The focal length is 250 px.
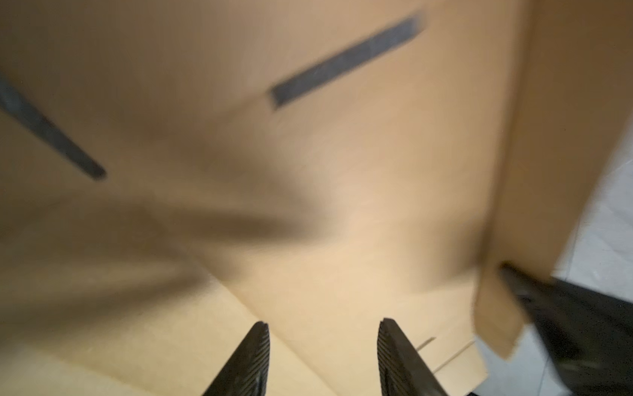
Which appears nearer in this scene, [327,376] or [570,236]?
[570,236]

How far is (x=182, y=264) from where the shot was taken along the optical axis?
12.0cm

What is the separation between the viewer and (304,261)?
141 mm

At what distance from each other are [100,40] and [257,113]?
0.152ft

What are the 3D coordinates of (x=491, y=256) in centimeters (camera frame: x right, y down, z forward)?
(14.2, 4.5, 20.1)

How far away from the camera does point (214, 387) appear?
0.225ft

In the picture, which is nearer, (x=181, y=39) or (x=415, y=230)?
(x=181, y=39)

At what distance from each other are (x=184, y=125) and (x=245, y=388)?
0.264 ft

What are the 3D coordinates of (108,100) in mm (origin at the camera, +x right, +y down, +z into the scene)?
(-65, -28, 80)

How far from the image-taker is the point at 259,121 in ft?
0.319

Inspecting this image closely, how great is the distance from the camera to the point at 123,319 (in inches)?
4.77

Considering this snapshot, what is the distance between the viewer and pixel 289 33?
0.275ft

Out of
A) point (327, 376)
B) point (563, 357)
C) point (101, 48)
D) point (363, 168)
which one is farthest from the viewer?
point (327, 376)

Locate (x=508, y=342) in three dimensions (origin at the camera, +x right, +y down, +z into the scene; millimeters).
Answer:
(174, 122, 225)

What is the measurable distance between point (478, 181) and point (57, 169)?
197 millimetres

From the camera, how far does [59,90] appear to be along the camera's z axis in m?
0.075

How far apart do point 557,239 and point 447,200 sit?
0.065 m

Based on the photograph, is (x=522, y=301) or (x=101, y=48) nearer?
(x=101, y=48)

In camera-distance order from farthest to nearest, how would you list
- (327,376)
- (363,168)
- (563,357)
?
1. (327,376)
2. (563,357)
3. (363,168)

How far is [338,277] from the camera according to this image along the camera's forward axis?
6.07 inches

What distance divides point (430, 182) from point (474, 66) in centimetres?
5.5

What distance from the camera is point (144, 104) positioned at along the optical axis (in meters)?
0.084

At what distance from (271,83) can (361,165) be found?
0.173ft
